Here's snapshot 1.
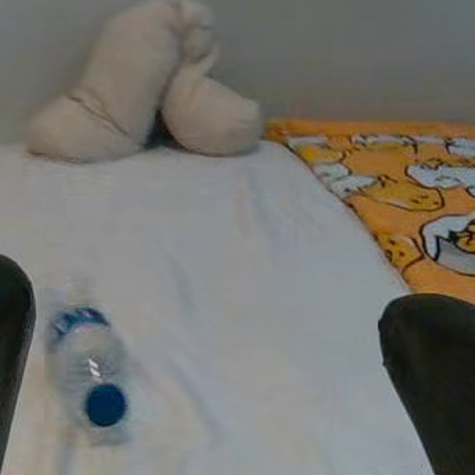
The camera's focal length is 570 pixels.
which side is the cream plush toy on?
left
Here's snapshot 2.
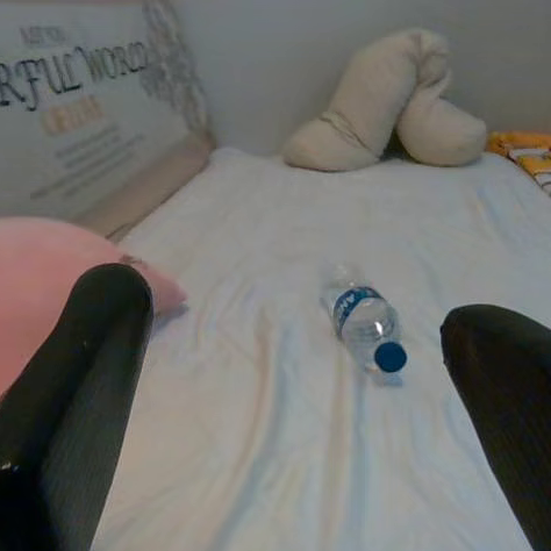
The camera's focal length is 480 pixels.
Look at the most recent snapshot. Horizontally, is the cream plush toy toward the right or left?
right
